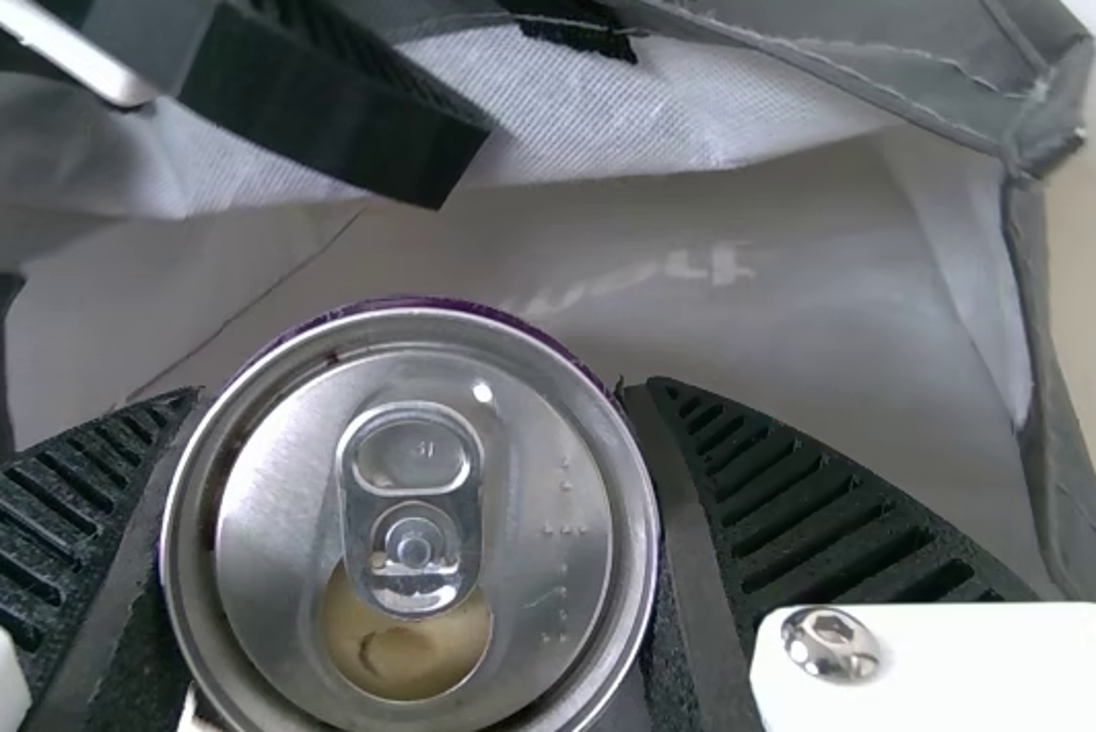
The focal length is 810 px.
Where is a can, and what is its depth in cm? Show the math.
Location: (411, 533)
Opposite edges: (161, 550), (656, 550)
Size in the image = 656 - 161 = 495 px
Actual size ≈ 5.3 cm
Distance from the camera = focal length * actual size / size in the image = 810 * 5.3 / 495 = 8.7 cm
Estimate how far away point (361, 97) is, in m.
0.156
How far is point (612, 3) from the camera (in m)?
0.149
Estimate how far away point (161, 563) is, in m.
0.085
